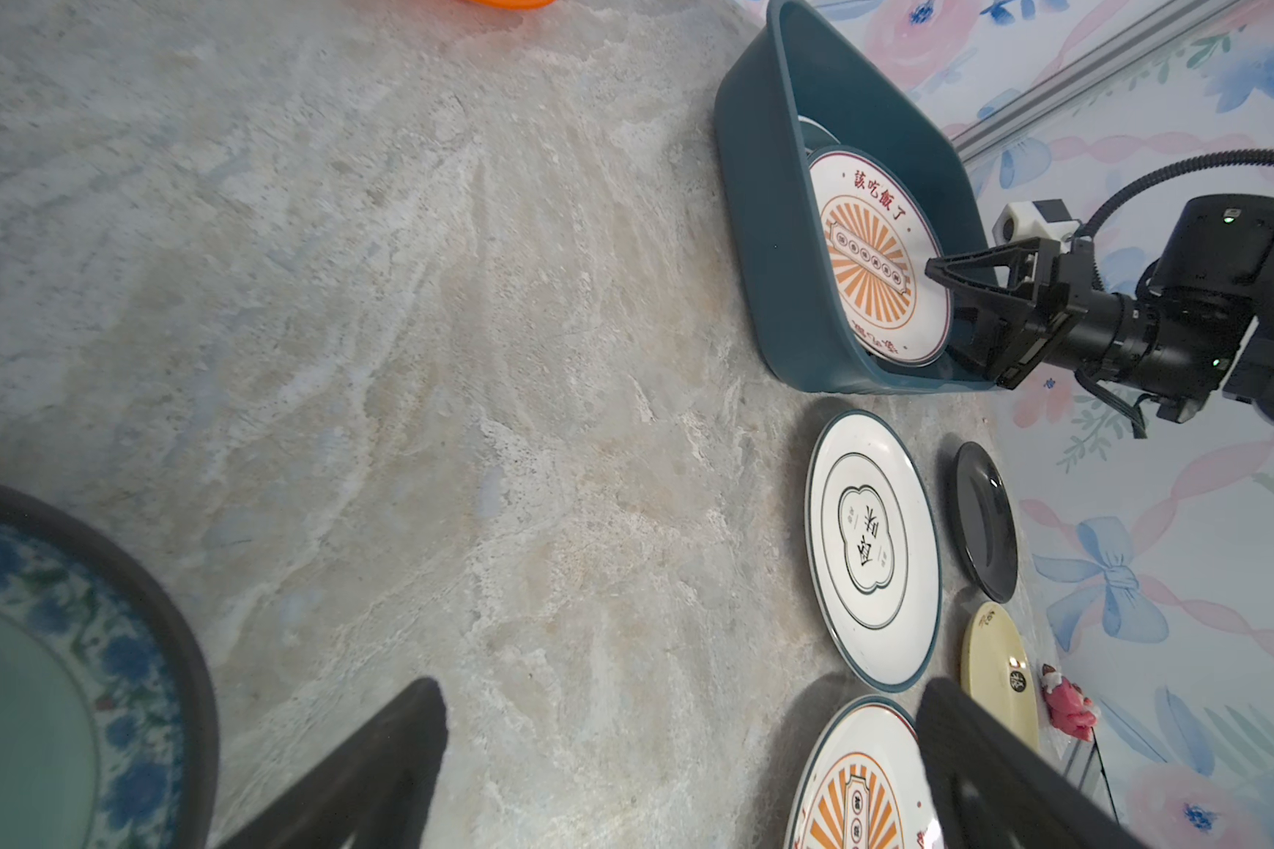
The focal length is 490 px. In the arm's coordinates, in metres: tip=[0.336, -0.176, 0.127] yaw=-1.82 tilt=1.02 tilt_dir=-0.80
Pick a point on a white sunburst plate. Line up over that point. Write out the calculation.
White sunburst plate: pixel (881, 242)
Spot straight below the gripper: (480, 656)
Gap right in the picture ≈ 0.279 m
Gap up in the picture ≈ 0.286 m
Picture right, in the arm's axes = (cos(yaw), sin(yaw)) = (cos(-1.82), sin(-1.82)) = (-0.247, -0.969)
Picture up, in the arm's axes = (-sin(yaw), cos(yaw)) = (0.969, -0.247)
Move = gap right * picture right + gap up * picture up = 0.279 * (-0.247, -0.969) + 0.286 * (0.969, -0.247) = (0.208, -0.341) m
Target = tip + move = (0.336, -0.176) + (0.208, -0.341) = (0.544, -0.517) m
Distance to move = sqrt(0.208^2 + (-0.341)^2) = 0.399 m
Lined up already (within 0.02 m)? 0.399 >= 0.02, so no
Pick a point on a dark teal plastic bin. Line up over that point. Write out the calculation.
Dark teal plastic bin: pixel (832, 81)
Spot straight below the gripper: (480, 656)
Gap right in the picture ≈ 0.199 m
Gap up in the picture ≈ 0.378 m
Picture right, in the arm's axes = (cos(yaw), sin(yaw)) = (cos(-1.82), sin(-1.82)) = (-0.247, -0.969)
Picture up, in the arm's axes = (-sin(yaw), cos(yaw)) = (0.969, -0.247)
Move = gap right * picture right + gap up * picture up = 0.199 * (-0.247, -0.969) + 0.378 * (0.969, -0.247) = (0.317, -0.286) m
Target = tip + move = (0.336, -0.176) + (0.317, -0.286) = (0.653, -0.462) m
Distance to move = sqrt(0.317^2 + (-0.286)^2) = 0.427 m
Lined up already (within 0.02 m)? 0.427 >= 0.02, so no
